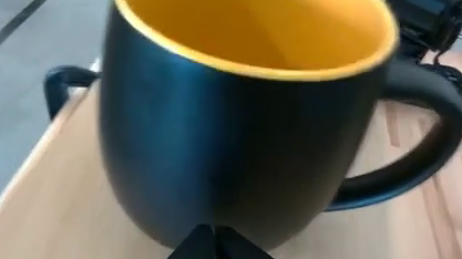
Query: Seen from the camera, does reaching the handle near <418, 86> from its left put the hand between the dark mug near <228, 39> and the handle near <418, 86>?
Result: yes
Query: For someone opposite the camera, to bring the dark mug near <228, 39> closer to the handle near <418, 86>, should I say move it to your right or left?
Result: left
